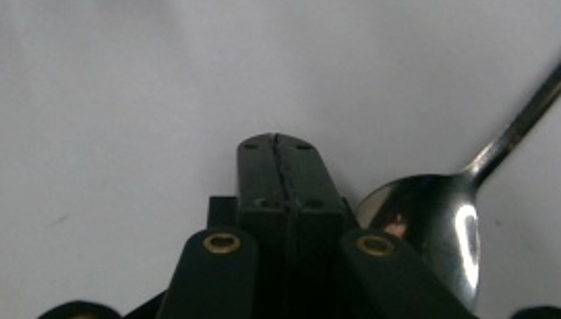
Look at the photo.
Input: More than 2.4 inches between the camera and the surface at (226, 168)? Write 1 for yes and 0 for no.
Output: 1
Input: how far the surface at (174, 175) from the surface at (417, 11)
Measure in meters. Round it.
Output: 0.08 meters.
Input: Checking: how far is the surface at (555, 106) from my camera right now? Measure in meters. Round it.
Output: 0.12 meters.
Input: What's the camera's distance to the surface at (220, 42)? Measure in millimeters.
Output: 122 millimeters.
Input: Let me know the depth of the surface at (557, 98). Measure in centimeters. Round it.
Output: 12 centimeters.
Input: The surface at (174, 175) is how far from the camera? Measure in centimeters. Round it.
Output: 11 centimeters.
